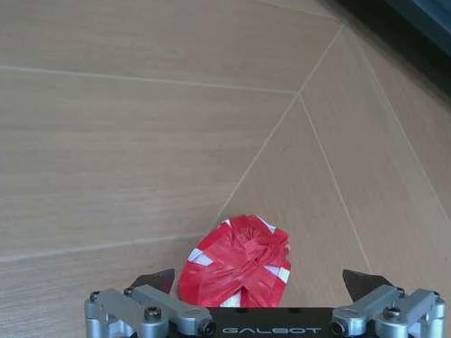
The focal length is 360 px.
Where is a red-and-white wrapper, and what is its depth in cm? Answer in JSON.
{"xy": [238, 263], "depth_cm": 22.4}
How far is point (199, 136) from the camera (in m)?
0.303
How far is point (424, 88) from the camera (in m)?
0.509
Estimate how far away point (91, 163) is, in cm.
25.3
